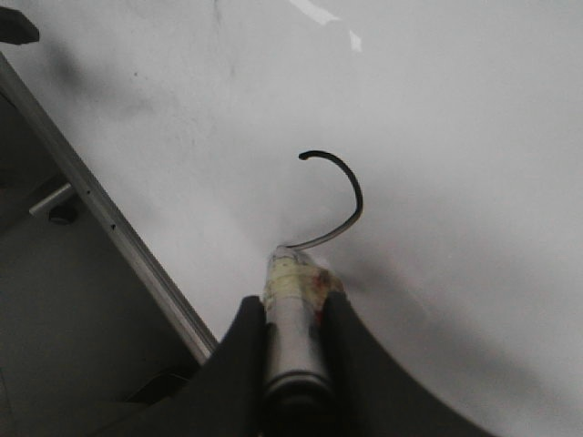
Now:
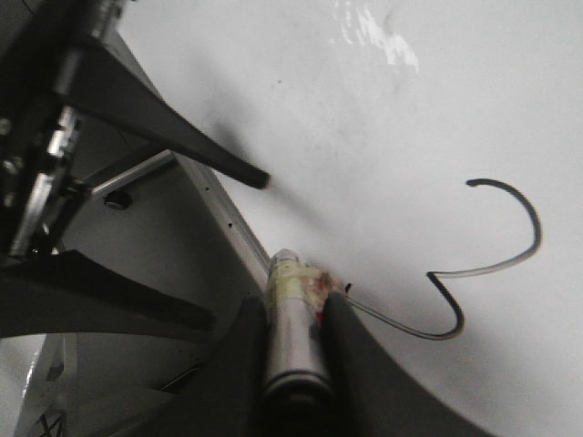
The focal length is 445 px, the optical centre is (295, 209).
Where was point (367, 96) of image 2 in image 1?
[210, 81]
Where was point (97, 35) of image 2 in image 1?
moved
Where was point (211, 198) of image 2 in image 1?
[93, 201]
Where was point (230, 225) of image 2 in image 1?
[113, 226]
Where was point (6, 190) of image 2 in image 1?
moved
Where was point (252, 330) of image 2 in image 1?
on the gripper
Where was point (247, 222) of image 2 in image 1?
[128, 221]
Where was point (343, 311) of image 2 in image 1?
on the gripper
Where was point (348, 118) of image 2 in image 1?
[198, 105]
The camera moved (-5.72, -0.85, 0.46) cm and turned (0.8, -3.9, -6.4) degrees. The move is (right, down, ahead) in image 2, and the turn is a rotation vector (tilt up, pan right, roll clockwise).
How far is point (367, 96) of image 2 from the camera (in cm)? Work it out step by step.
Match in image 1: (210, 81)
Lens distortion: small
Corrected for the turn = (210, 81) rotated by (-0.8, 3.9, 6.4) degrees = (255, 82)
Disparity in x = 255 - 367 = -112 px
Pixels from centre = 255 - 295 = -40 px
Depth = (focal length × move right - pixels from centre × move ahead) / disparity = (445 × (-5.72) - (-40) × 0.46) / (-112) = (-2545.4 - (-18.4)) / (-112) = -2527 / (-112) = 22.6 cm
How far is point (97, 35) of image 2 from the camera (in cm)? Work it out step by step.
Match in image 1: it moved, so can't triangulate
Estimated depth ≈ 15.1 cm
